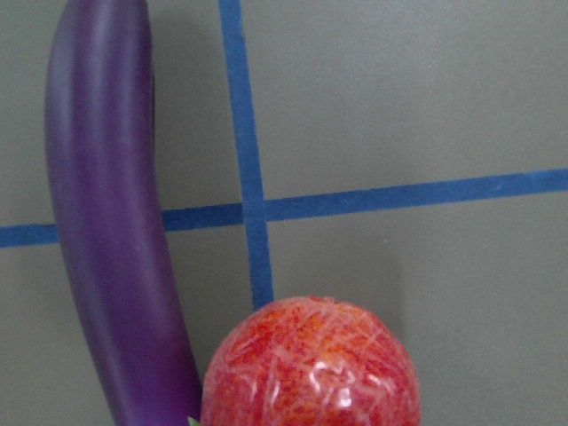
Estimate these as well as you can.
**Estimate the camera's range to the surface at column 51, row 33. Give it in centimetres. Leave out the unit.**
19.4

**Say the depth of the surface at column 136, row 362. Give it in centimetres. Leave out the unit.**
15.6

**Which one's further back, the eggplant at column 107, row 223 or the surface at column 521, row 110?**
surface at column 521, row 110

**how much further is the surface at column 341, row 22 than the surface at column 59, row 145 from the cam
Give it in centimetres. Leave out the unit.**
3.0

**Is the surface at column 175, row 27 more distant from the camera than 11 cm? (yes/no)**
yes

**What's the camera's distance to the surface at column 234, row 272? Give it in centimetres. Leave out the unit.**
18.9

**What is the Euclidean distance between the eggplant at column 107, row 223 and the surface at column 341, row 22? Give it in centimetres. Leave out the unit.**
13.4

